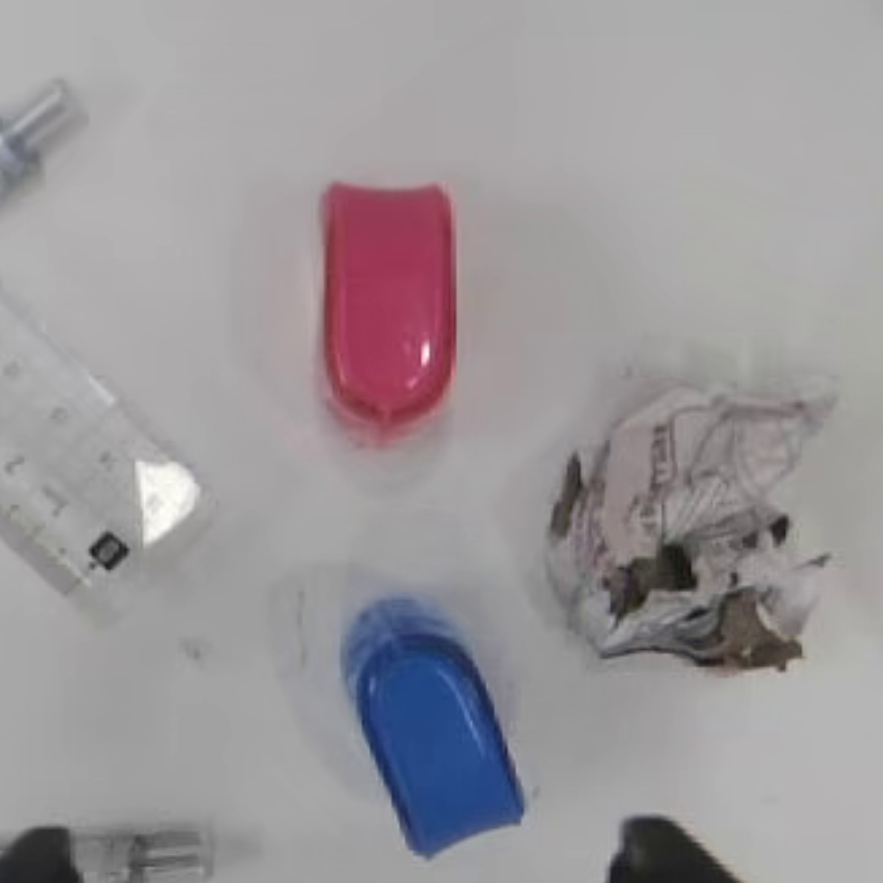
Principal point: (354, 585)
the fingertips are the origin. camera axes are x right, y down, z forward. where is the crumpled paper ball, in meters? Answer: (0.050, -0.035, 0.071)
